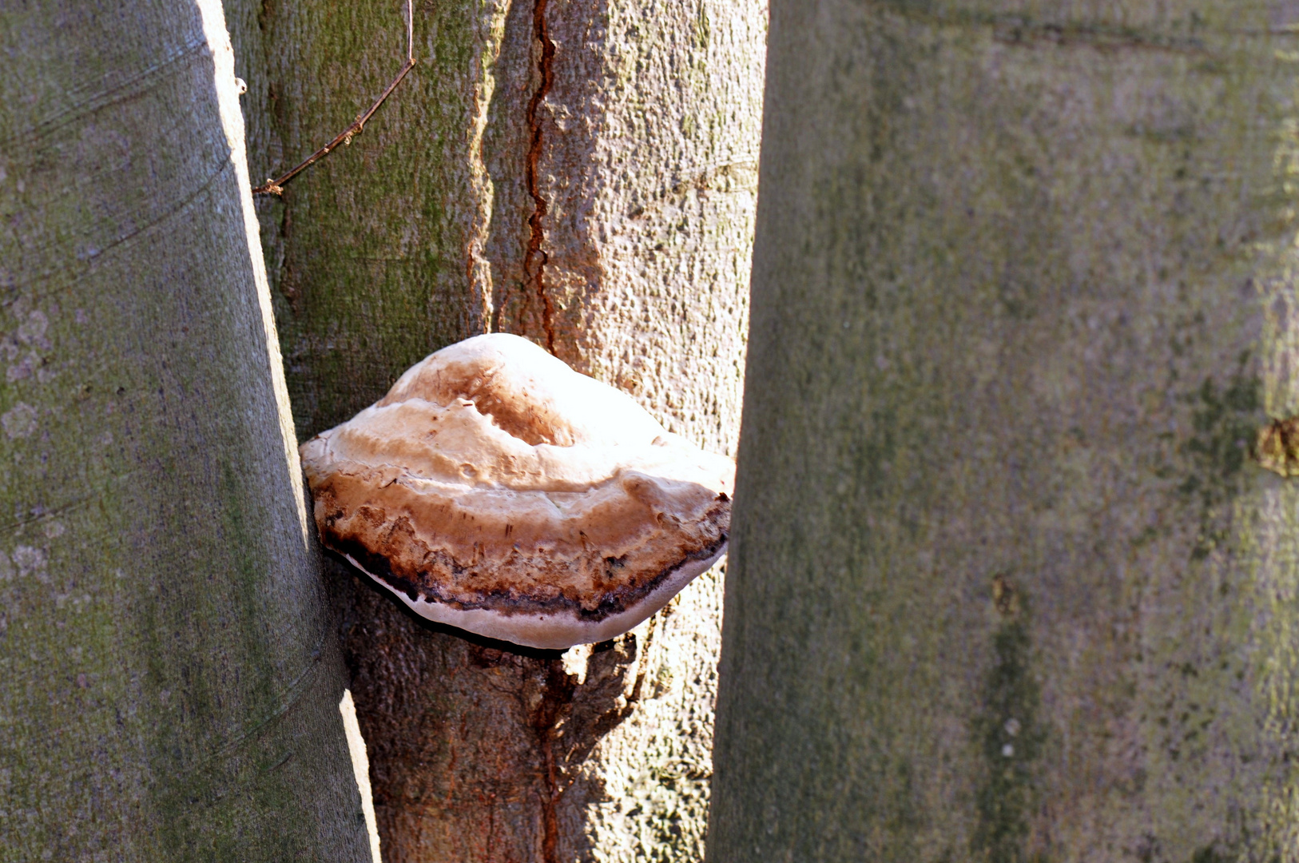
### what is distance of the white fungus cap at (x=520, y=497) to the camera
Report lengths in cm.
70.7

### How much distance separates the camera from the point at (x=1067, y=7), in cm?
46.8

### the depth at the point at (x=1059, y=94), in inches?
18.6

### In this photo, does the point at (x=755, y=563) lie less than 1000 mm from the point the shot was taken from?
yep

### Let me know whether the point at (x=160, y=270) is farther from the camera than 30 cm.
yep

